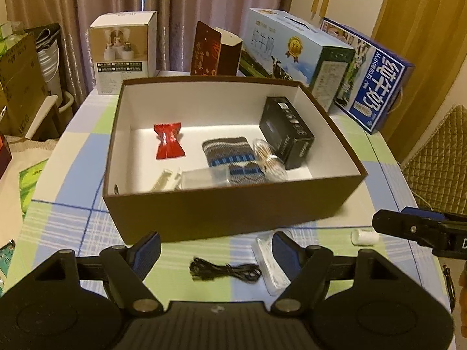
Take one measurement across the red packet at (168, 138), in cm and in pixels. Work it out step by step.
Physical span ~ 6.5 cm
Edges: (167, 123), (170, 158)
Apparent span = sqrt((170 - 167)**2 + (158 - 123)**2) = 35 px
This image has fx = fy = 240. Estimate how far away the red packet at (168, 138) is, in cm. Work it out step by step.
Distance = focal length * physical span / apparent span = 240 * 6.5 / 35 = 44.6 cm
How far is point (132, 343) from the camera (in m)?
0.044
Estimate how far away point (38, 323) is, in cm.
4.2
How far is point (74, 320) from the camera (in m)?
0.047
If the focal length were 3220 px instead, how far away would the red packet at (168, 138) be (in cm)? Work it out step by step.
Distance = focal length * physical span / apparent span = 3220 * 6.5 / 35 = 598.0 cm
